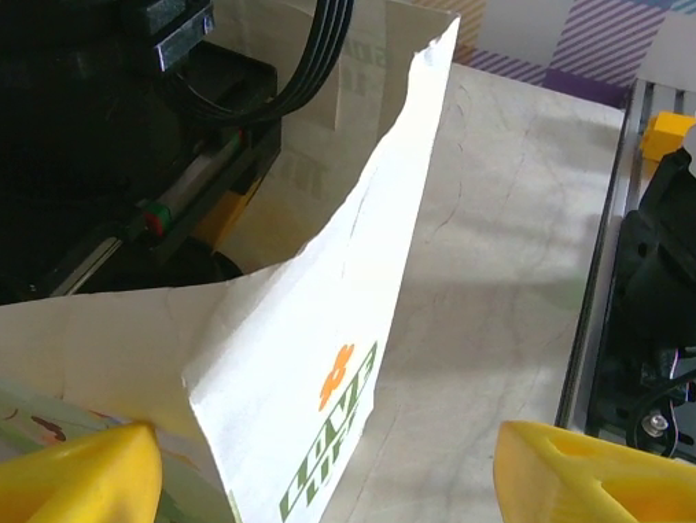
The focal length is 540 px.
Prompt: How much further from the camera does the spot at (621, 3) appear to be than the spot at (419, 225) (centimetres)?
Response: around 10.4cm

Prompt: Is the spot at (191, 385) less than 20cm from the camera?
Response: yes

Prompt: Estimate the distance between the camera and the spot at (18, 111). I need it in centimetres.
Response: around 10.2cm

